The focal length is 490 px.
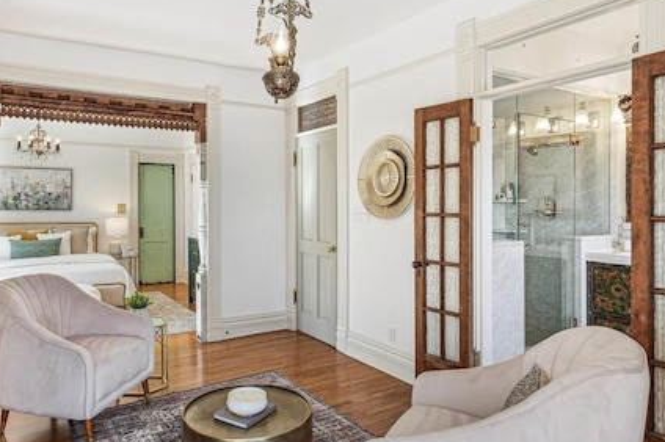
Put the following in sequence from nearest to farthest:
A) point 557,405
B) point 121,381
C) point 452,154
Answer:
point 557,405 → point 121,381 → point 452,154

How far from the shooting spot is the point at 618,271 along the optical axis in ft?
12.7

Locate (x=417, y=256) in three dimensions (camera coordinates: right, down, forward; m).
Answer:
(0.62, 0.25, 3.62)

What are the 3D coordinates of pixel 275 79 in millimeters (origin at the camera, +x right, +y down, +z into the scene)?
(-277, -678, 2287)

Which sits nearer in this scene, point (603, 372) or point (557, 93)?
point (603, 372)

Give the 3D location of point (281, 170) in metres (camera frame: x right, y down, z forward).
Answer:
(-0.56, -0.56, 5.23)

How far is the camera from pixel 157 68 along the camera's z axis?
4509mm

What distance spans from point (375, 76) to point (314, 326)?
2.54m

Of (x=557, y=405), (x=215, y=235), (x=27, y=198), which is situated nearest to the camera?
(x=557, y=405)

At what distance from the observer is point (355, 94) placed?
435 cm

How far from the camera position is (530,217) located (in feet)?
15.5

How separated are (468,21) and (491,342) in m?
2.17

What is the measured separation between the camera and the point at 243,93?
498 centimetres

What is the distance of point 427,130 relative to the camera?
357cm

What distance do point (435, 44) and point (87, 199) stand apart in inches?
242

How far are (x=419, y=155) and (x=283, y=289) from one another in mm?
2386

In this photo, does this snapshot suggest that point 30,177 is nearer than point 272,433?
No

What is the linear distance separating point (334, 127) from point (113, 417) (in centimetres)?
304

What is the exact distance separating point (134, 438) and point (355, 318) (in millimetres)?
2134

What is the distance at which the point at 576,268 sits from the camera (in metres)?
4.35

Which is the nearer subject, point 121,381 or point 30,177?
point 121,381

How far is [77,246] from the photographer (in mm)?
6983

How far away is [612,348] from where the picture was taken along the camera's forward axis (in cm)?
172
